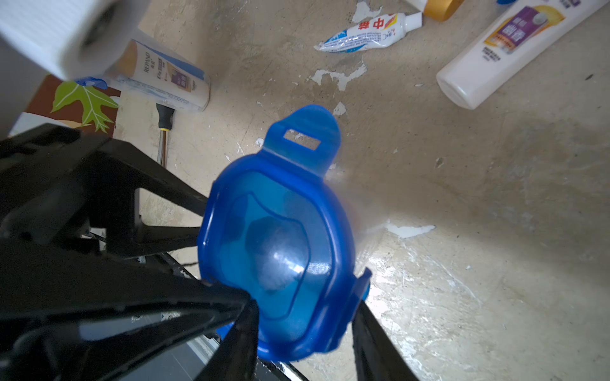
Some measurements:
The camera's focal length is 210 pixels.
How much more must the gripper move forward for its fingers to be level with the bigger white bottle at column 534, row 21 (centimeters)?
11.5

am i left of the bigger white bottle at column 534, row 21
yes

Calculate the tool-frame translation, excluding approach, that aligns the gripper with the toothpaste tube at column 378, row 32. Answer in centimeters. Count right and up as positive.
(7.1, 12.3)

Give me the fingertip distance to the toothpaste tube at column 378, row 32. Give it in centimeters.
23.8

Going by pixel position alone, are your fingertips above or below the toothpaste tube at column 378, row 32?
below

